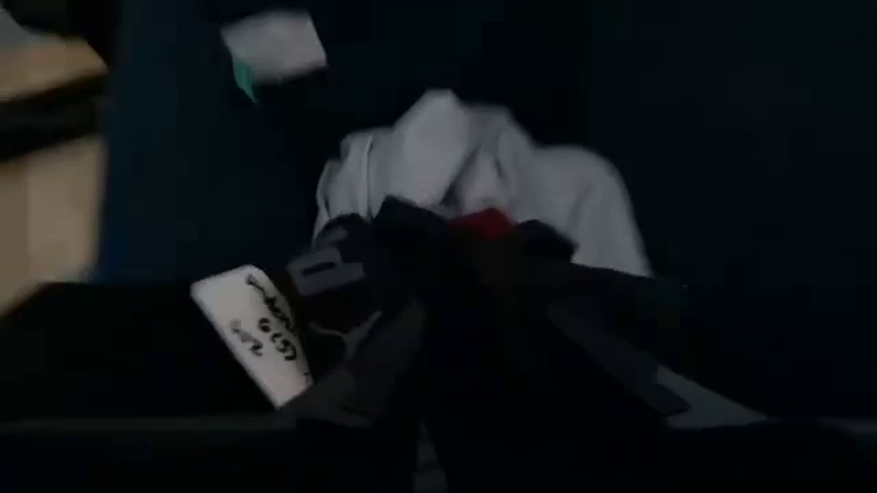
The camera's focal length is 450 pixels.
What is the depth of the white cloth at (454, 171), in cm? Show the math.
Real size ≈ 20.7 cm
Opposite edges: (342, 157), (624, 194)
Size in pixels = √((624 − 342)² + (194 − 157)²) = 284 px
Depth = focal length × real size / size in pixels = 450 × 20.7 / 284 = 32.8 cm
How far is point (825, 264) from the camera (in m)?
0.203
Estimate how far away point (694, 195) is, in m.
0.260
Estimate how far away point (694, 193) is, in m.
0.259
